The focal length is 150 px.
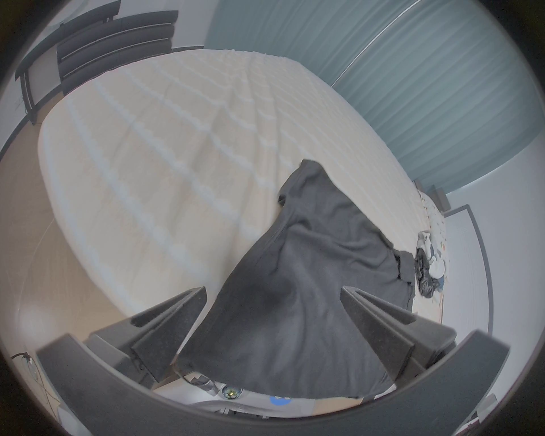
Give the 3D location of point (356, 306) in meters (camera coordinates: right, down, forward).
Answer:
(0.048, 0.049, 0.068)

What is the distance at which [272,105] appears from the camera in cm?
31.5

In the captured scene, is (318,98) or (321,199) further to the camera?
(318,98)

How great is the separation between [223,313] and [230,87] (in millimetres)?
439

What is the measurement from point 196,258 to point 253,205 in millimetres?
101

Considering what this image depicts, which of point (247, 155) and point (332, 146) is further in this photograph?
point (332, 146)

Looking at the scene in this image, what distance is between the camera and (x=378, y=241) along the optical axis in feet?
1.005

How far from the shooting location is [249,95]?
289mm

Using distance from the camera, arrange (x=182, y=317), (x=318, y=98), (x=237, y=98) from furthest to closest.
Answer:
1. (x=318, y=98)
2. (x=237, y=98)
3. (x=182, y=317)

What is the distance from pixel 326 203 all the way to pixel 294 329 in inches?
8.11

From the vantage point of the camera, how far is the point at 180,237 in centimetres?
14.8

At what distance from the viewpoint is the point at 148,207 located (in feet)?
0.455

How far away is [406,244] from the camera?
428mm

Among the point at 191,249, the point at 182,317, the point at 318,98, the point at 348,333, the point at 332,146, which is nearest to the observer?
the point at 182,317

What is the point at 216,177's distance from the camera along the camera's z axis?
0.193m

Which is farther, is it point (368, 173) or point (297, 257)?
point (368, 173)

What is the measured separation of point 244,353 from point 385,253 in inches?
14.58

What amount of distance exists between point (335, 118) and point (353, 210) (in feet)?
1.528

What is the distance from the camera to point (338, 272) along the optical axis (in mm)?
223

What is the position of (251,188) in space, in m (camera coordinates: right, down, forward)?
(-0.030, -0.043, 0.211)

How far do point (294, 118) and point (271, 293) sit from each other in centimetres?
40.4

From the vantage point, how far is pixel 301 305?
0.176 metres

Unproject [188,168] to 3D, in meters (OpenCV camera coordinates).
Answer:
(-0.112, -0.066, 0.176)
